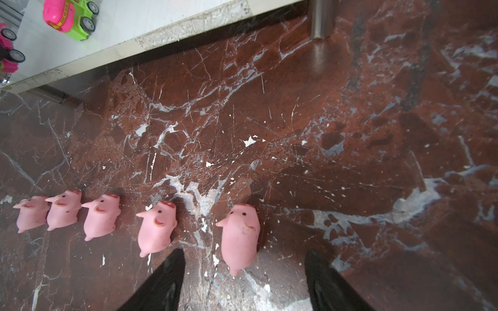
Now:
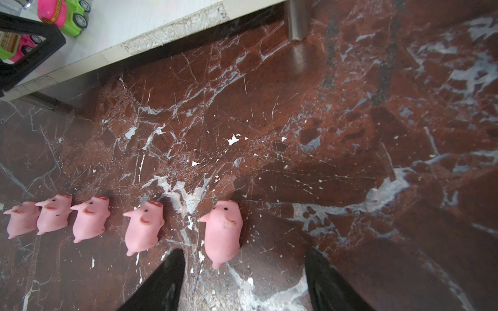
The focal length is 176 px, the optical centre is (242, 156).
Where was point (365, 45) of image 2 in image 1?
[394, 46]
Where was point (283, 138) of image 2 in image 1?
[303, 142]
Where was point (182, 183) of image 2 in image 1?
[195, 184]
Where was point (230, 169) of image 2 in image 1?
[247, 171]
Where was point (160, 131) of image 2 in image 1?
[172, 129]
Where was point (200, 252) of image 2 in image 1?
[214, 255]
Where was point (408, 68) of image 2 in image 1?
[442, 72]
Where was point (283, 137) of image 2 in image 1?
[303, 140]
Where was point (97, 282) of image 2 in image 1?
[108, 280]
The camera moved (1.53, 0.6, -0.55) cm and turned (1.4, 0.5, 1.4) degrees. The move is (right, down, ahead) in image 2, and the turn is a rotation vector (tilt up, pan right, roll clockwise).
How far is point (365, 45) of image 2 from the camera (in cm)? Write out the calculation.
Match in image 1: (394, 46)
Lens distortion: small, but non-square pixels can throw off triangulation
Estimated depth ≈ 15.5 cm
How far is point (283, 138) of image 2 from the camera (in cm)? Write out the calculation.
Match in image 1: (303, 142)
Lens distortion: small
Without the rotation = (303, 142) rotated by (-1.4, -0.5, -1.4) degrees = (301, 145)
Disparity in x = 301 - 283 = 18 px
Pixels from centre = 301 - 242 = 59 px
Depth = (focal length * move right - pixels from centre * move ahead) / disparity = (176 * 1.53 - 59 * (-0.55)) / 18 = (269.28 - (-32.45)) / 18 = 301.73 / 18 = 16.8 cm
